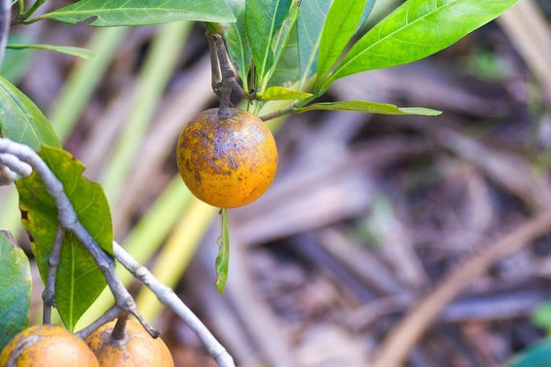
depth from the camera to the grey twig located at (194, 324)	47 centimeters.
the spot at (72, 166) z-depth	45 centimeters.
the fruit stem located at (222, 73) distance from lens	49 centimeters.
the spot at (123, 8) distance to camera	50 centimeters.
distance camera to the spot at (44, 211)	47 centimeters.
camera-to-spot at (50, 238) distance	47 centimeters.
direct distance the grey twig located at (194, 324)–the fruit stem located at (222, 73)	11 centimeters.
